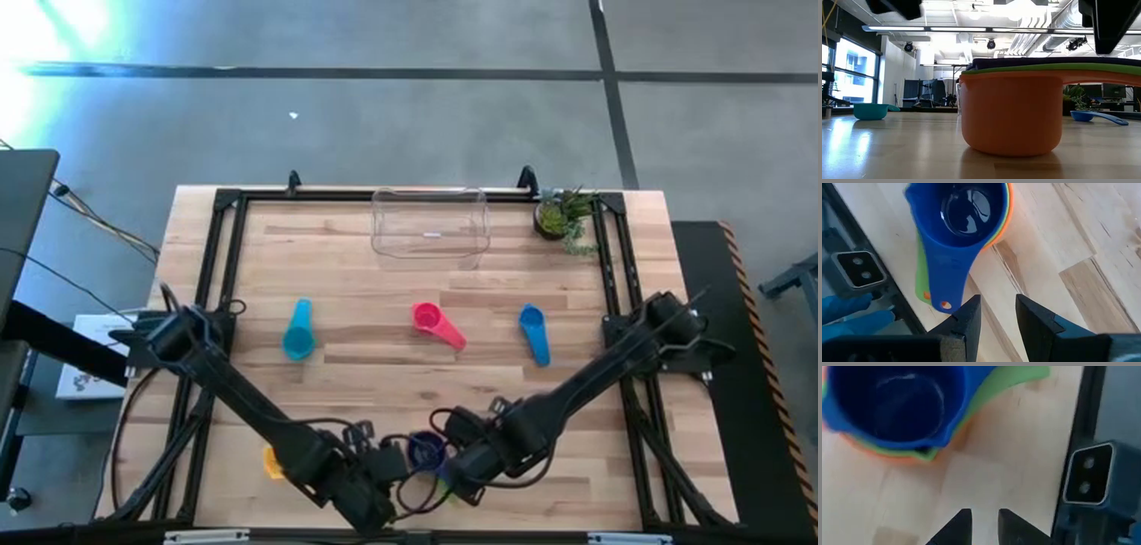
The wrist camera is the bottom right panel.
farther object (the surface at 1061,378 | the dark blue cup at 897,389): surface at 1061,378
camera range to the surface at 1105,540 (inches): 7
farthest of the surface at 1017,421 and the surface at 1126,484: surface at 1017,421
camera depth of the surface at 1010,393 (inches): 9
